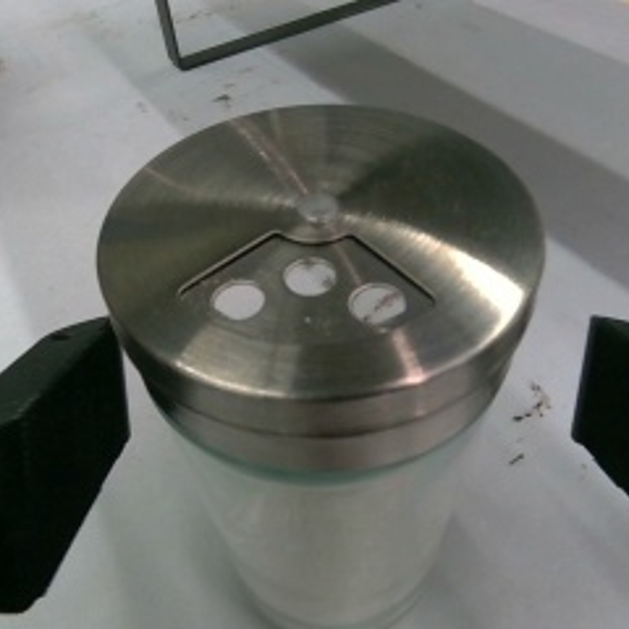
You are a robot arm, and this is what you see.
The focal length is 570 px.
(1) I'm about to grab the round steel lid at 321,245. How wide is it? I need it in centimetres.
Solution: 4.1
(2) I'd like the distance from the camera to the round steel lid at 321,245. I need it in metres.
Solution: 0.053
